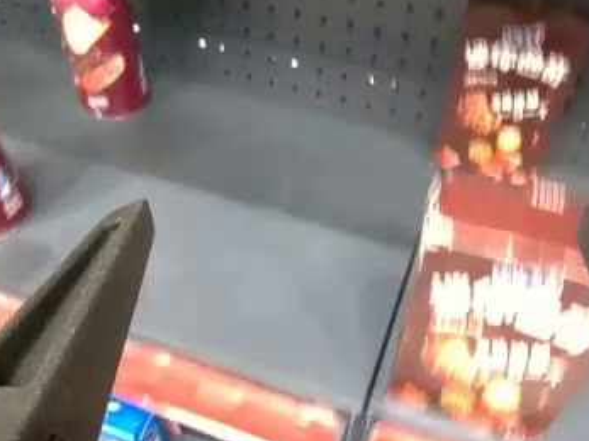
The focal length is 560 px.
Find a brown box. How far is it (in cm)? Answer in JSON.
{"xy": [527, 33], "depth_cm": 41.8}
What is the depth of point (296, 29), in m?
0.52
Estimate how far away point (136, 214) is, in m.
0.12
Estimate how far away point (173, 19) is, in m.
0.55
